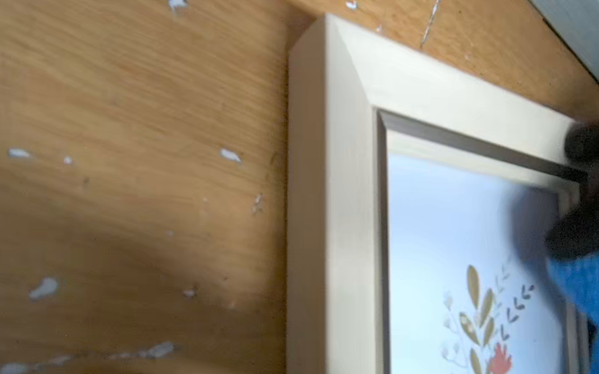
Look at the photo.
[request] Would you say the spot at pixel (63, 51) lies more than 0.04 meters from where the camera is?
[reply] Yes.
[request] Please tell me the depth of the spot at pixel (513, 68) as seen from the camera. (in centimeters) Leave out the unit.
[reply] 16.4
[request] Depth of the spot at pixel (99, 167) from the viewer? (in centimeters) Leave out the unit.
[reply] 8.6
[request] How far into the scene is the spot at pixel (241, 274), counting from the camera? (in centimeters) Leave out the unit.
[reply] 9.4
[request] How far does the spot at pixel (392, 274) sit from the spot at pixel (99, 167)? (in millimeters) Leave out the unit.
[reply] 79
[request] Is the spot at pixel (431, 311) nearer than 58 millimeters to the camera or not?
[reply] No.
